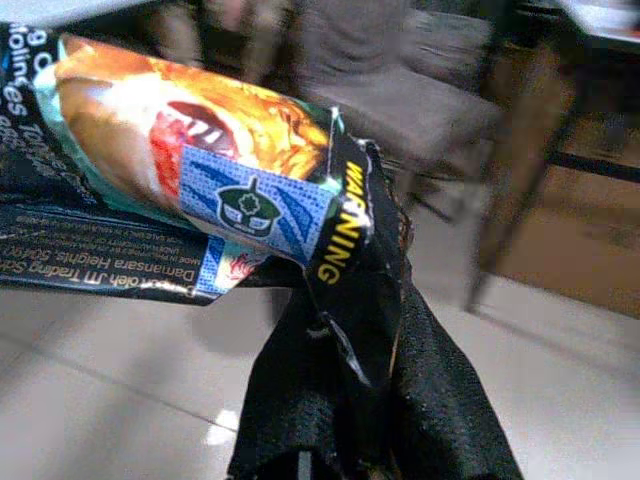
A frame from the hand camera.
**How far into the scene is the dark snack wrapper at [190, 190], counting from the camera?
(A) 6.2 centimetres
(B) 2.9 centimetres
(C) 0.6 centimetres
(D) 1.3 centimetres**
A

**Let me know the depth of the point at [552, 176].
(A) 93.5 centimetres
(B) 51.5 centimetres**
A

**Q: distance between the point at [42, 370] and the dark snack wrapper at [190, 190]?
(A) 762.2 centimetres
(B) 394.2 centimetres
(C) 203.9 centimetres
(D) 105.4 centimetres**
D

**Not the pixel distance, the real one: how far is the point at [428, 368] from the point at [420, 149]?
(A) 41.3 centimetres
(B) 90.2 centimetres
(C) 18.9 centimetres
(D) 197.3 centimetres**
B

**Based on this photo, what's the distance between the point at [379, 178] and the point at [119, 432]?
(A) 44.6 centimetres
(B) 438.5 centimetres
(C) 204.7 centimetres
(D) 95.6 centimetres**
D

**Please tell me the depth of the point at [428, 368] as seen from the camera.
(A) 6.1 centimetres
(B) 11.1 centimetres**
A

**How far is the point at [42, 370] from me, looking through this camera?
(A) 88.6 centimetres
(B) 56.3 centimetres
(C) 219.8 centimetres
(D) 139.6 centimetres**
A

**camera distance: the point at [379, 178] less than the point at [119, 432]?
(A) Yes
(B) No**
A

